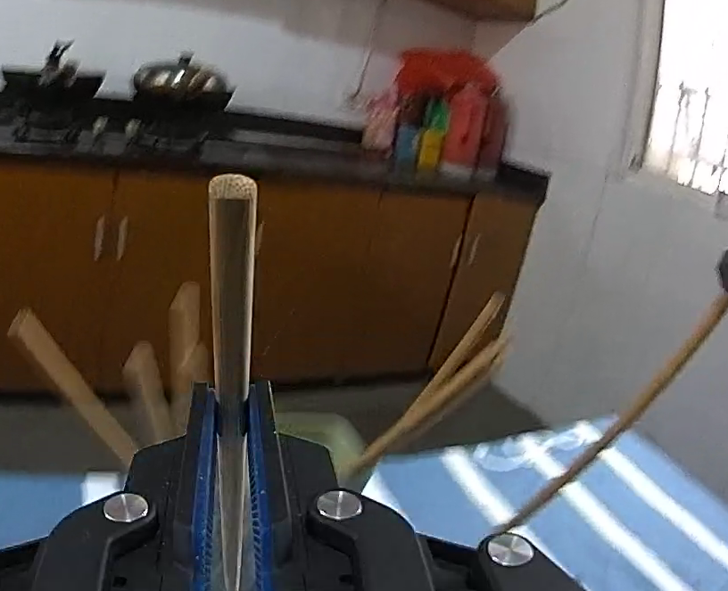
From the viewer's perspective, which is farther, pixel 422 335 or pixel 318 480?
pixel 422 335

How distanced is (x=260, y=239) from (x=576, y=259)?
3.925ft

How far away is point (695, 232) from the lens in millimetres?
1577

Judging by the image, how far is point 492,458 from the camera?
651 millimetres

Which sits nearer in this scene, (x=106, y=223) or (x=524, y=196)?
(x=106, y=223)

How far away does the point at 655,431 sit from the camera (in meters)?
1.70

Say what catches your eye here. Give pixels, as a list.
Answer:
- green holder (315, 427)
- chopstick (232, 307)

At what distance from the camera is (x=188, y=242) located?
1425 millimetres

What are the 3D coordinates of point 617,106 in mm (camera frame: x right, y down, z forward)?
(964, -651, 1787)

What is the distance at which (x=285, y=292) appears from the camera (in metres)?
1.66

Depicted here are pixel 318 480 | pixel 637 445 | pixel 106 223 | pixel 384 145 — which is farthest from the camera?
pixel 384 145

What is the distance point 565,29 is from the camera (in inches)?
75.59

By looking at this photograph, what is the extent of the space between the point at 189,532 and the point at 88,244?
138.8cm

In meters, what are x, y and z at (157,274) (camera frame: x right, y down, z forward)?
(-0.555, -0.053, 1.415)

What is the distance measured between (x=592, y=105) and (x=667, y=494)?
1622mm

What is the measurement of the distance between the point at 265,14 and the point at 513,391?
1.78 m

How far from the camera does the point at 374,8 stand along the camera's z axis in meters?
2.04

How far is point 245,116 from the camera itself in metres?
1.93
